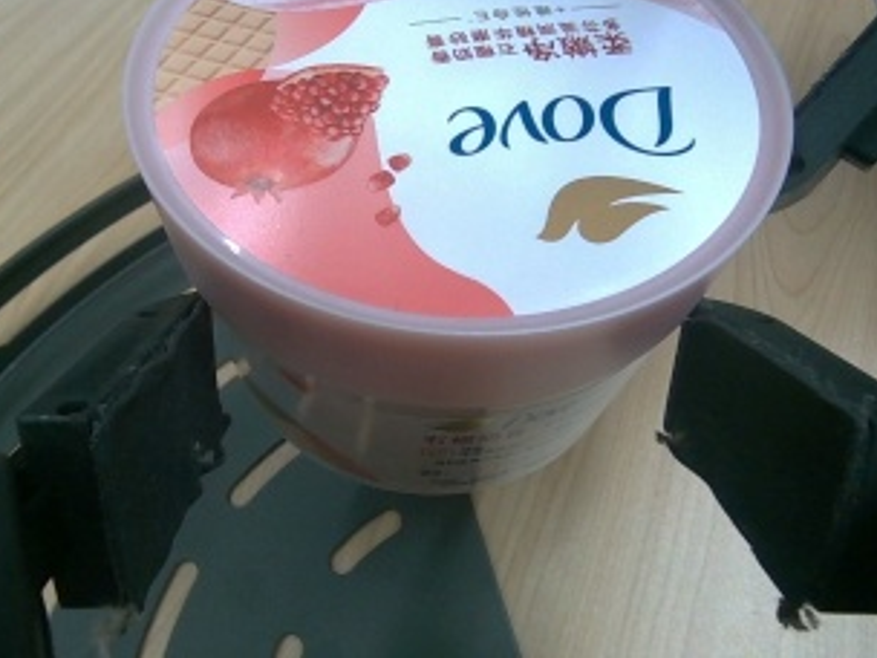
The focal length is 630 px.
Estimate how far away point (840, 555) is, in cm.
6.1
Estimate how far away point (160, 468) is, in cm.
7.9
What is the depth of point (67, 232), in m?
0.23
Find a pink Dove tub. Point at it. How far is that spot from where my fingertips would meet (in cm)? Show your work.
Where the fingertips would meet: at (440, 353), depth: about 11.4 cm
Pink Dove tub: at (465, 189), depth: about 7.1 cm
Ahead = object depth - fingertip depth = 7.1 - 11.4 = -4.3 cm
Right of the fingertips: about -0.1 cm
Down from the fingertips: about -2.1 cm
Distance = sqrt(ahead^2 + right^2 + down^2) = sqrt((-4.3)^2 + (-0.1)^2 + (-2.1)^2) = 4.8 cm
